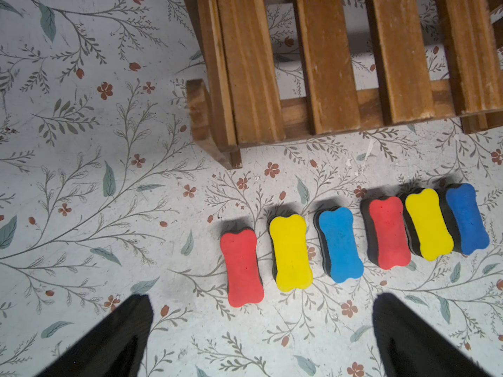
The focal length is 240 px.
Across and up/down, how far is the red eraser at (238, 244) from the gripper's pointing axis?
1.9 cm left, 7.9 cm down.
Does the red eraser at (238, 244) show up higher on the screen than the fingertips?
Yes.
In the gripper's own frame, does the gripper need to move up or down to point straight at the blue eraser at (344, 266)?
Down.
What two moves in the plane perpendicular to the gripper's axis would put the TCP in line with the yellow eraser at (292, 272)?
3.5 cm right, 10.4 cm down.
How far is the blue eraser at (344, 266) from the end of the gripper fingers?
17.7 cm.
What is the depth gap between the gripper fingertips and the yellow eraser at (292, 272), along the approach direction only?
10.8 cm.
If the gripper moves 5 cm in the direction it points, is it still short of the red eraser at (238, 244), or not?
Yes.
